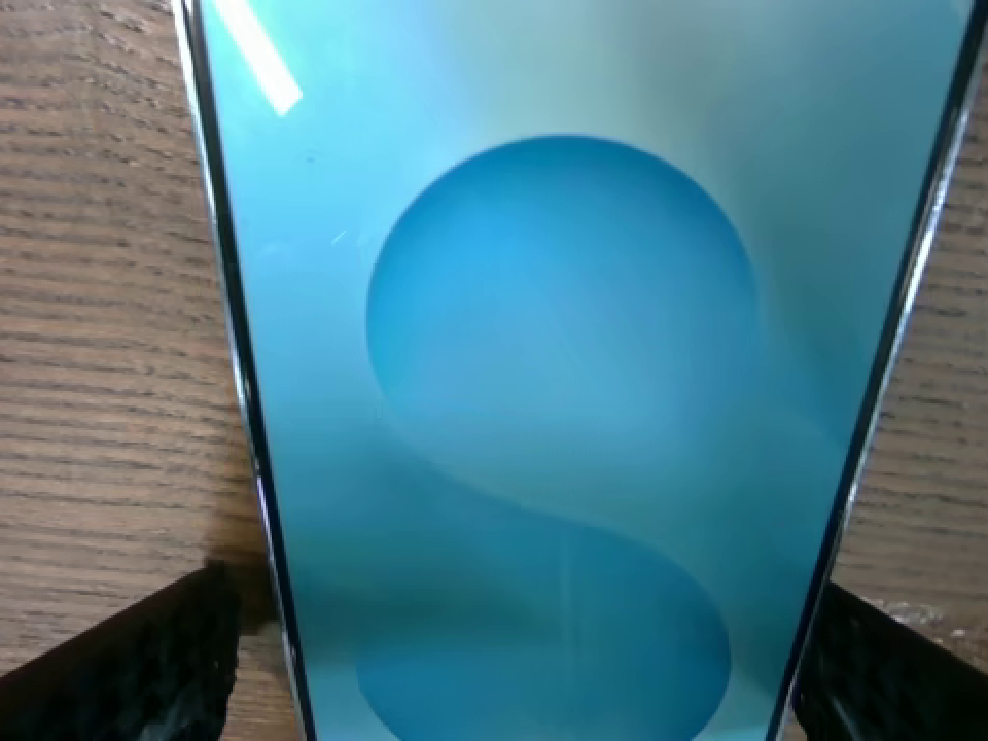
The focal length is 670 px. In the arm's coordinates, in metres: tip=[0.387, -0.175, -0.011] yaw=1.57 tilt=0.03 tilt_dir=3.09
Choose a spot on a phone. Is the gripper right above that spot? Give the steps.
Phone: at (577, 204)
Where the gripper would land: (514, 608)
Offset right in the image ≈ 0.007 m
Offset up in the image ≈ 0.057 m
Image right, in the arm's axes = (cos(yaw), sin(yaw)) = (cos(1.57), sin(1.57)) = (0.001, 1.000)
Image up, in the arm's axes = (-sin(yaw), cos(yaw)) = (-1.000, 0.001)
Move = offset right × image right + offset up × image up = 0.007 × (0.001, 1.000) + 0.057 × (-1.000, 0.001) = (-0.057, 0.007) m
Target = tip + move = (0.387, -0.175) + (-0.057, 0.007) = (0.330, -0.168) m
Distance to move = √((-0.057)² + 0.007²) = 0.057 m
Lined up (within 0.02 m)? 0.057 ≥ 0.02, so no
